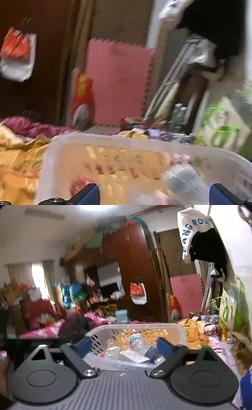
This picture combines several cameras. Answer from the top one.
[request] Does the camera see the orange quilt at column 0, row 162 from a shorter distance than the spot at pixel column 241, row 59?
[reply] Yes
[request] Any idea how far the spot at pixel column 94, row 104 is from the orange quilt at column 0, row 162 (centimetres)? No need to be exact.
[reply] 193 cm
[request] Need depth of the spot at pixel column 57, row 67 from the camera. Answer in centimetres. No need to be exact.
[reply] 226 cm
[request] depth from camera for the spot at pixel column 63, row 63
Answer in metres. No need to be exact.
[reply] 2.34 m
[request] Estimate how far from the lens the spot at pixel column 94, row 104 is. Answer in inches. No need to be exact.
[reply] 110 in
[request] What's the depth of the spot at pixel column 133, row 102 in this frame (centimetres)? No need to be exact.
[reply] 288 cm
